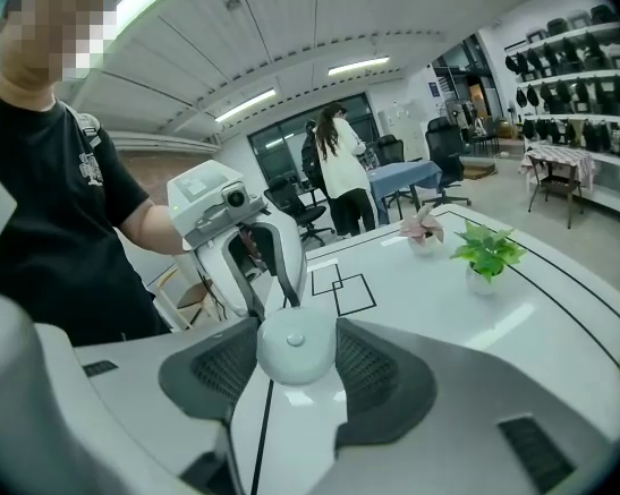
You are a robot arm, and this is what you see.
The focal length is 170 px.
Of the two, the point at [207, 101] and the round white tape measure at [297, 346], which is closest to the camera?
round white tape measure at [297, 346]
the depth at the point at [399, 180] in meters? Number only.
1.37
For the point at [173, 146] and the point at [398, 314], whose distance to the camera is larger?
point at [173, 146]
